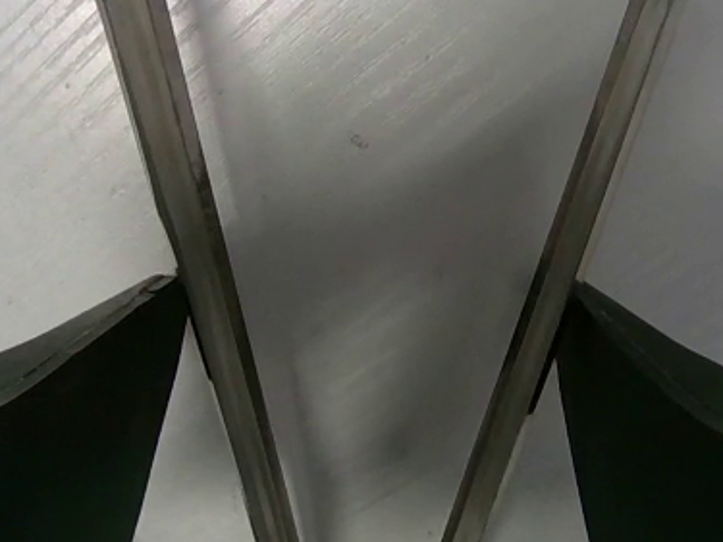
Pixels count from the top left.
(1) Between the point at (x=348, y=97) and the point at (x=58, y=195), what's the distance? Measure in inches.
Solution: Roughly 2in.
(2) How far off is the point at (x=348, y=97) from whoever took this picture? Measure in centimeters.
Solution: Roughly 14cm.
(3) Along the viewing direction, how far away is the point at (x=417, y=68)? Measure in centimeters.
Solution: Roughly 13cm.
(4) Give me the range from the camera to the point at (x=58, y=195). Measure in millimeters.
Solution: Roughly 147mm.
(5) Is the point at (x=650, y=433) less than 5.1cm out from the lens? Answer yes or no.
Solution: No.
